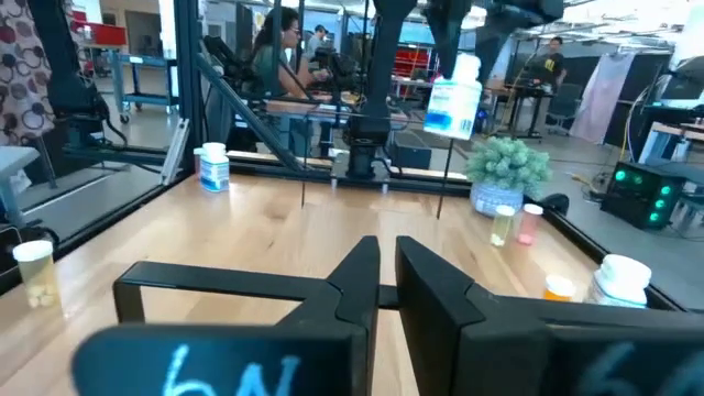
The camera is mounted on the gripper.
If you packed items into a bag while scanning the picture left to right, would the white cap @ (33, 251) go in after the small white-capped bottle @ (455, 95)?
no
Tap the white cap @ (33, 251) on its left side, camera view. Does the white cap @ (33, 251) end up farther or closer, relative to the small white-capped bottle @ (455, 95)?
closer
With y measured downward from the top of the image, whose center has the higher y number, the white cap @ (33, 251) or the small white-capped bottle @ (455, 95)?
the white cap
